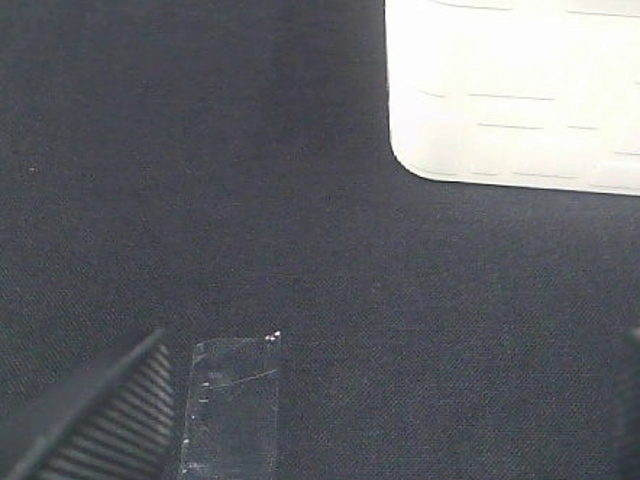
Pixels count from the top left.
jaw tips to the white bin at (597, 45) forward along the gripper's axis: 25 centimetres
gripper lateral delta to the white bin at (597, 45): Right: 10 centimetres
